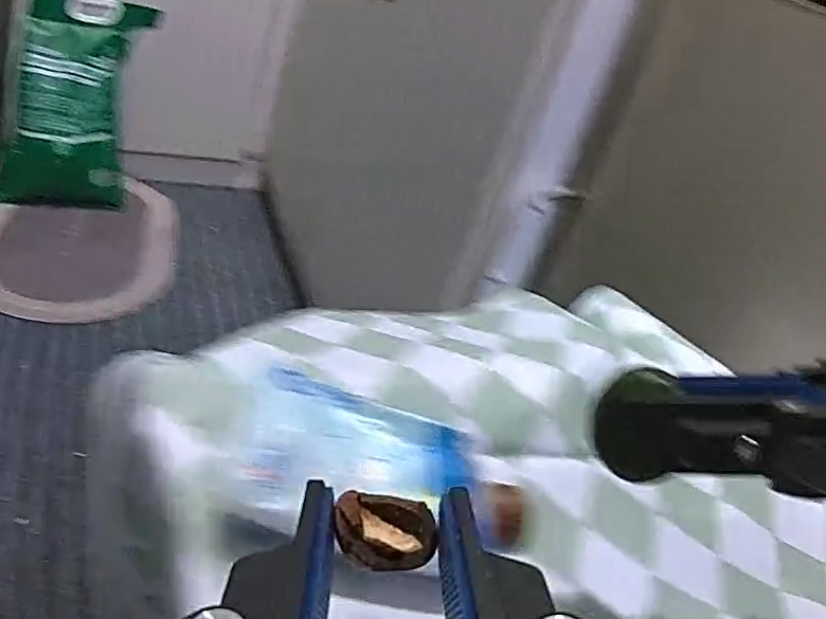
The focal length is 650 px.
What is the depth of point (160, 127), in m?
1.270
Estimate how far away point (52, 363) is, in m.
0.808
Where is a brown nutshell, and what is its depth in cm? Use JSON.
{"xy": [387, 531], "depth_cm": 11.6}
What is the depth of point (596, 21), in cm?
49.0
